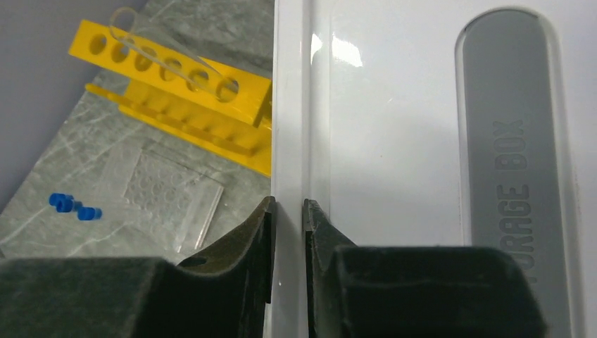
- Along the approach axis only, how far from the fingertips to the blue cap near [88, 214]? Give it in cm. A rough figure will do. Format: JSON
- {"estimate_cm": 6}
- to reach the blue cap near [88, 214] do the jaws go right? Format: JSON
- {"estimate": false}
